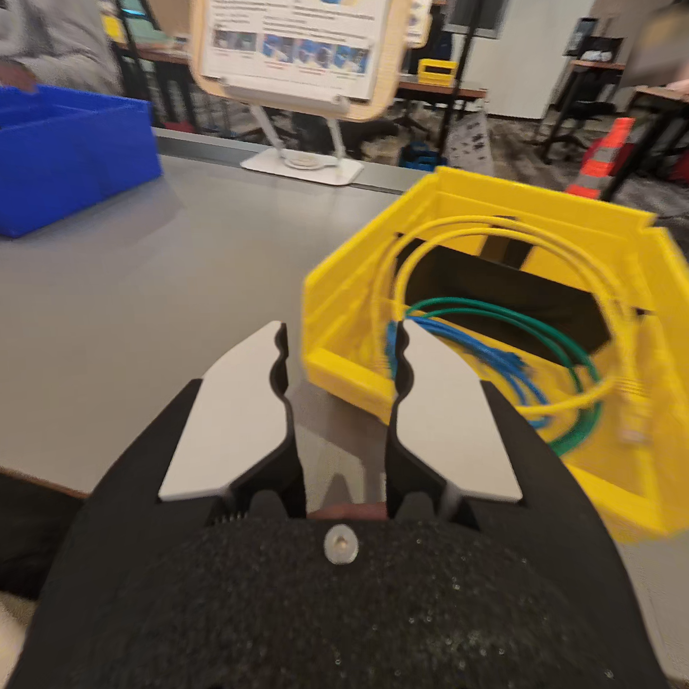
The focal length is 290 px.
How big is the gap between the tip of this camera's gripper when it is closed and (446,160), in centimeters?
259.9

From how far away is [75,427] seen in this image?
19.9 cm

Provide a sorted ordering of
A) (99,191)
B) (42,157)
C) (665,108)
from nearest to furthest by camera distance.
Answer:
(42,157), (99,191), (665,108)

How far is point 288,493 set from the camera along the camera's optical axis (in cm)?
18.0

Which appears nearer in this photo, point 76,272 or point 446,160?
point 76,272

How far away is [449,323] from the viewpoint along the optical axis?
291 mm

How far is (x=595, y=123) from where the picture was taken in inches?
167.04

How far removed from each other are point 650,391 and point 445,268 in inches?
6.37

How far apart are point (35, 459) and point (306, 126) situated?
1.867 metres

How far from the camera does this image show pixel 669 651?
0.145m

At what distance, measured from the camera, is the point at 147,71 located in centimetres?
245.1

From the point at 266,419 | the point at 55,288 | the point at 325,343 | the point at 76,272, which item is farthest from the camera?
the point at 76,272

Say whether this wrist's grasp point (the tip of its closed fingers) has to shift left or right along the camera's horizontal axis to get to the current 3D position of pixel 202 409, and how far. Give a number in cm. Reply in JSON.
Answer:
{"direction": "left", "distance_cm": 3.8}

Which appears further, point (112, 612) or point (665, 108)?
point (665, 108)

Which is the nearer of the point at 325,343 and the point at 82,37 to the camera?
the point at 325,343

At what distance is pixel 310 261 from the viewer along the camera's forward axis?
1.205ft

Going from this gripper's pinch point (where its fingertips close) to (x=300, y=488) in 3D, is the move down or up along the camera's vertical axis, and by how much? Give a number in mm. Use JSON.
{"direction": "down", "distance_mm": 101}

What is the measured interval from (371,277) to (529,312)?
14.1cm

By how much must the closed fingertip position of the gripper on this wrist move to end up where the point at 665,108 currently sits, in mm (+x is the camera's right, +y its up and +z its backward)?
(2019, 1475, -1676)

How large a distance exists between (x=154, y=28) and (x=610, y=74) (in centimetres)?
415.5

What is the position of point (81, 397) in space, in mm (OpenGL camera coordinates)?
(-196, -39, -215)

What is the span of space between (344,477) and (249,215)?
0.408 meters

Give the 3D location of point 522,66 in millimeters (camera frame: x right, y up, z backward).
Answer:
(2955, 4625, -4805)

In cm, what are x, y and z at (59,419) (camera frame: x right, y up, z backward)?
(-19.9, -5.2, -20.2)

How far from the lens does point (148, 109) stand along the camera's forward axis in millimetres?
456

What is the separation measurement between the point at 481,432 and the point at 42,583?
0.325 metres

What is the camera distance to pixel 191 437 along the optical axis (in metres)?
0.072
